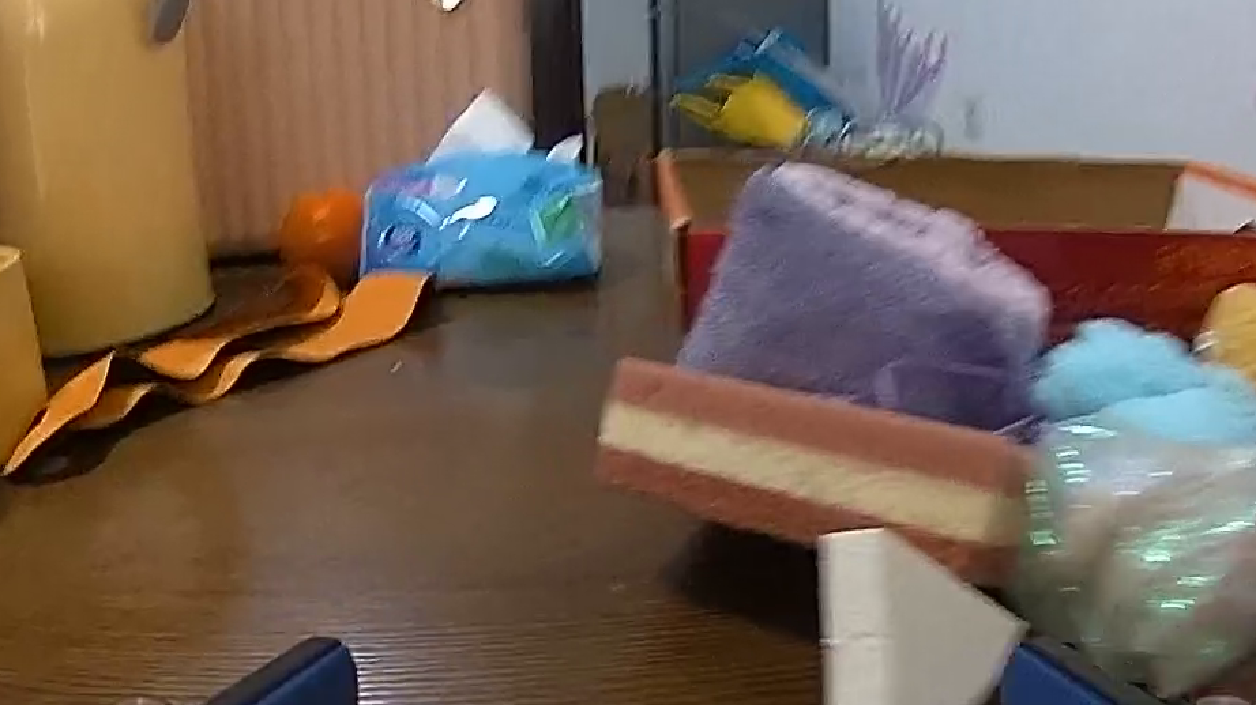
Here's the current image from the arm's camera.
If someone meant to list the white wedge sponge at pixel (894, 647) and the yellow thermos from right to left but mistakenly went left to right, which would they name first, the white wedge sponge at pixel (894, 647) or the yellow thermos?
[1] the white wedge sponge
[2] the yellow thermos
[2] the yellow thermos

If a cloth were dragged sideways across the view toward the left, which would be the final one it met, the yellow thermos or the white wedge sponge at pixel (894, 647)?
[1] the yellow thermos
[2] the white wedge sponge
[1] the yellow thermos

